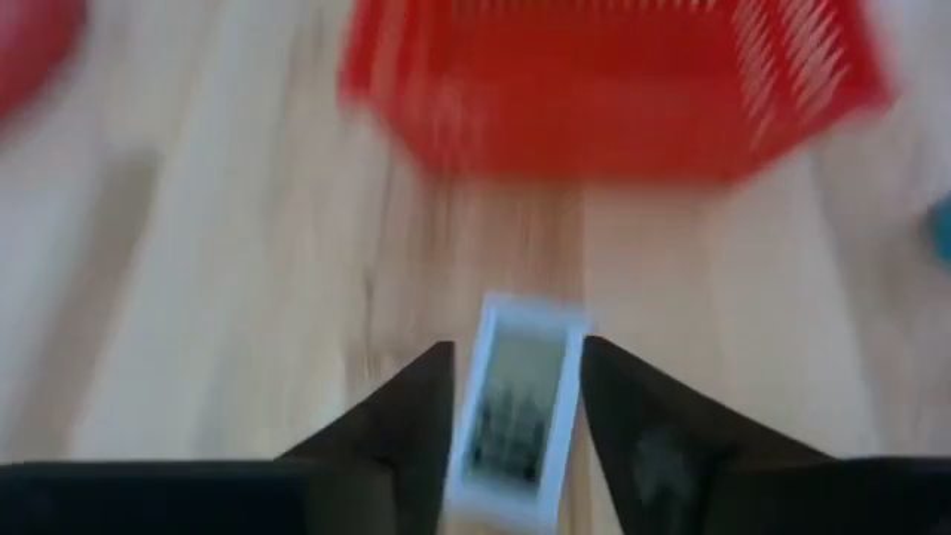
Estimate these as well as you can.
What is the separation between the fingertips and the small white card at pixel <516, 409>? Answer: approximately 4.4 centimeters
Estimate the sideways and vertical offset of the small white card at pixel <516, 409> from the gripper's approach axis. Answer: 0.1 centimeters right, then 3.5 centimeters down
